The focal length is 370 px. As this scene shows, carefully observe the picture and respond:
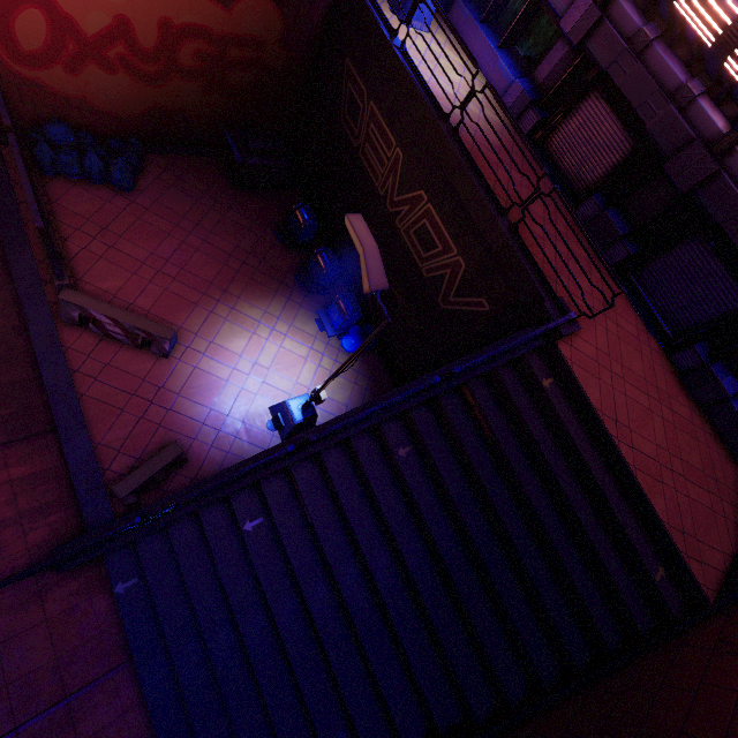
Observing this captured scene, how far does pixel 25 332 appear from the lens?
8.65 metres

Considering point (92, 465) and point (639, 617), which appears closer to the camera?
point (639, 617)

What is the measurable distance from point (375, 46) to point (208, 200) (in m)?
6.76

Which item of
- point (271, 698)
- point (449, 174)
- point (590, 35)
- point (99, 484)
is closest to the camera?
point (271, 698)

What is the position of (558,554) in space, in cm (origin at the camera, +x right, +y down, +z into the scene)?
(378, 369, 735)

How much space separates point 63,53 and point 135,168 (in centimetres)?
273

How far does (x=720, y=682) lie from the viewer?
229 inches

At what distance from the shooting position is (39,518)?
7.53 meters

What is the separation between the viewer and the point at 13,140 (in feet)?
24.2

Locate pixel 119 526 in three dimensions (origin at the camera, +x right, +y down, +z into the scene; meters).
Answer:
(-4.28, 2.70, 6.32)

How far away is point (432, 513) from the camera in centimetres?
768

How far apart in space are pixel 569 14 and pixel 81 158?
1389cm

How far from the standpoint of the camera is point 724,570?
303 inches

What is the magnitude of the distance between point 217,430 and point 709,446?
1271cm

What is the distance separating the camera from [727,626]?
6.67m

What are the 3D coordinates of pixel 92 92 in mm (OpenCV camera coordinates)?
(-7660, -7660, 10234)

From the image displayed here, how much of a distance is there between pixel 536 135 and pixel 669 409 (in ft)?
29.7

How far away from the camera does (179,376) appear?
9758 millimetres

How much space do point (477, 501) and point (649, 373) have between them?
5.89 metres

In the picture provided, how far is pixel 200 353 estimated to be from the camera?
10234 millimetres

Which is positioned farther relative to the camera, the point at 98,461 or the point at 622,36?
the point at 622,36

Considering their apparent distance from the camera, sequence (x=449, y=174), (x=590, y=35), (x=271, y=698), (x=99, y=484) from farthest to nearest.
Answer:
1. (x=590, y=35)
2. (x=449, y=174)
3. (x=99, y=484)
4. (x=271, y=698)
